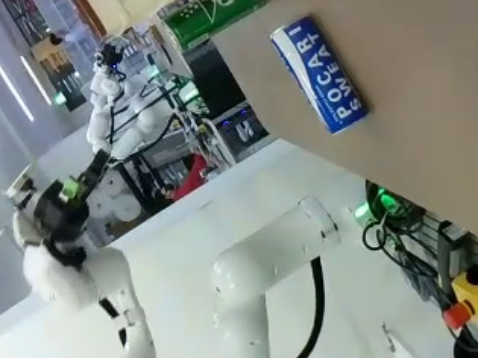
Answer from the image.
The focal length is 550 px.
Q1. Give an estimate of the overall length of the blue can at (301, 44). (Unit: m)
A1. Approximately 0.131 metres

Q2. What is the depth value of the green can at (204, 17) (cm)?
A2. Approximately 65.3 centimetres

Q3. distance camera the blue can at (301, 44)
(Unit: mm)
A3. Approximately 576 millimetres

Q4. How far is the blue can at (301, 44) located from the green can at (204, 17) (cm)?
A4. Approximately 15.0 centimetres

